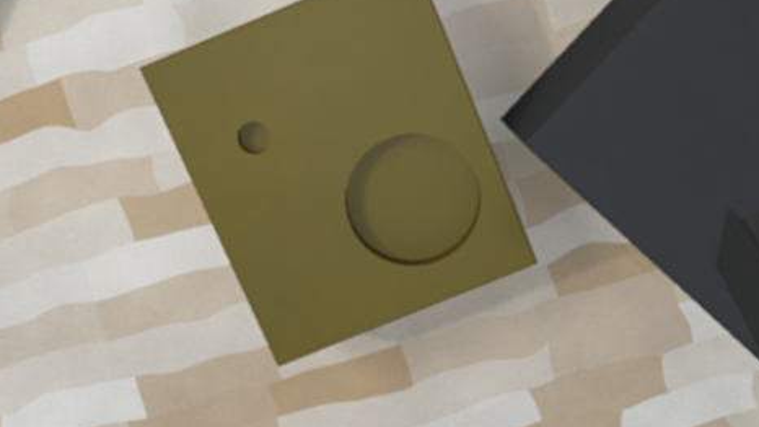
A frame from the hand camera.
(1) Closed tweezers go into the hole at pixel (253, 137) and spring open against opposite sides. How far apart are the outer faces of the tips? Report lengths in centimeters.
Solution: 0.8 cm
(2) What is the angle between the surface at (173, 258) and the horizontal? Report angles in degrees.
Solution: 0°
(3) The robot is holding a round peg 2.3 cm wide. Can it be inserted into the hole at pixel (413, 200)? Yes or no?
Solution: yes
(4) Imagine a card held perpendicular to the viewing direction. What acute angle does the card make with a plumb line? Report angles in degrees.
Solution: 76°
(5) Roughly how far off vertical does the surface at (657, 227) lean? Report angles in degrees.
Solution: 90°
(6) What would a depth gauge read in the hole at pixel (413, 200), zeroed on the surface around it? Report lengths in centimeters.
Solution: 0.5 cm
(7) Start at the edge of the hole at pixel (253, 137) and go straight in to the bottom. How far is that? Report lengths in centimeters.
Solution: 0.4 cm
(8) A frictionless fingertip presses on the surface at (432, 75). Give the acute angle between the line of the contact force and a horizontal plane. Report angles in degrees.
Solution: 90°
